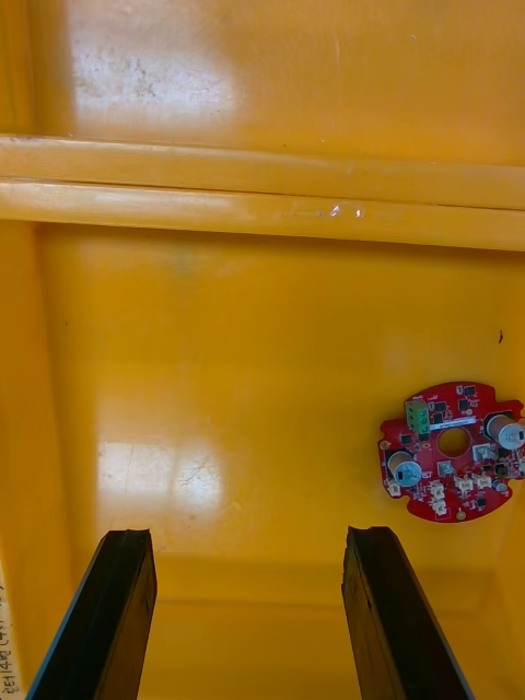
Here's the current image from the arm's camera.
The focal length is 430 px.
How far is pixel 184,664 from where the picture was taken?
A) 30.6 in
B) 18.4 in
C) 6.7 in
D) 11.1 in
D)
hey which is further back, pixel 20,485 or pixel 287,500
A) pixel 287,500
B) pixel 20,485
A)
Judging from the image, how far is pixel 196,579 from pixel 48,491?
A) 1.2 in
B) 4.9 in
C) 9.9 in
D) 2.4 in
B)
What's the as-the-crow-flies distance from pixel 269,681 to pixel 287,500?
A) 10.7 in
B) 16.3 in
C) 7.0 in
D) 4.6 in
D)
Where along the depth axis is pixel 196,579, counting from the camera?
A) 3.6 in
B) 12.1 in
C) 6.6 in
B)
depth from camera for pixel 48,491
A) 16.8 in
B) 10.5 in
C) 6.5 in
B)
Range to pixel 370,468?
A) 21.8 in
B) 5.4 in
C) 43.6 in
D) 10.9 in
D)
